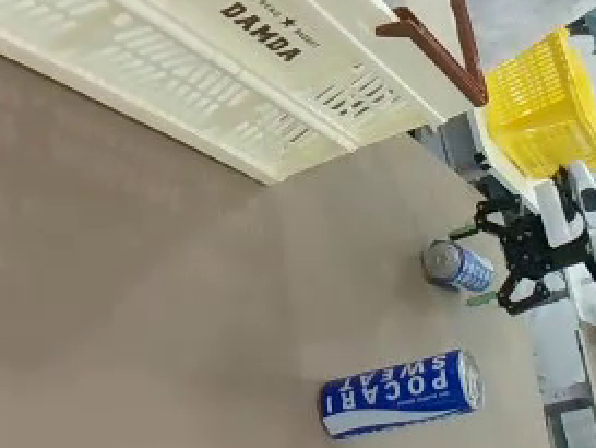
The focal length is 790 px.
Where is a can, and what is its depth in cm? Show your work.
Position in the image: (437, 387)
Endpoints: (321, 415), (478, 377)
Span in the image = √((478 − 321)² + (415 − 377)²) = 162 px
Actual span ≈ 13.7 cm
Depth = focal length × actual span ÷ span in the image = 790 × 13.7 ÷ 162 = 66.8 cm
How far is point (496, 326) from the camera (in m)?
1.173
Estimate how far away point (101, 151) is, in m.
0.500
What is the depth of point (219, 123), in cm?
56.2
